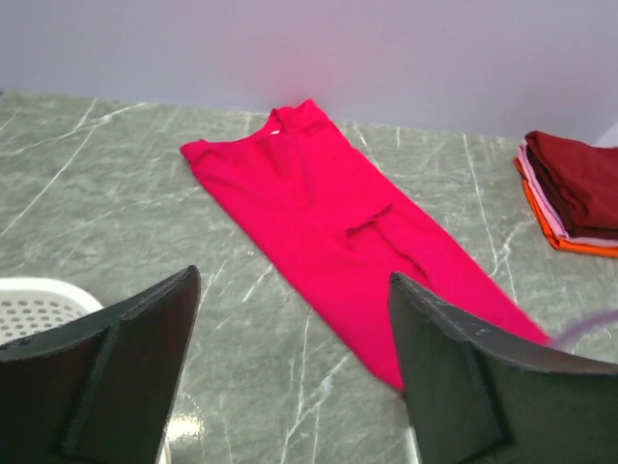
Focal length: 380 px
distance from camera to the spot at pixel (146, 159) (cm)? -> 51.8 cm
Q: distance between the spot at pixel (309, 355) and the spot at pixel (146, 159) (cm)? -> 34.1 cm
Distance of the spot at pixel (287, 342) from the lens (cm)? -> 42.4 cm
how far is it the spot at pixel (317, 341) to the spot at pixel (429, 281)
(Unit: cm) -> 18.8 cm
Give the depth of the spot at pixel (309, 355) relative to the camera. (Unit: cm) -> 42.2 cm
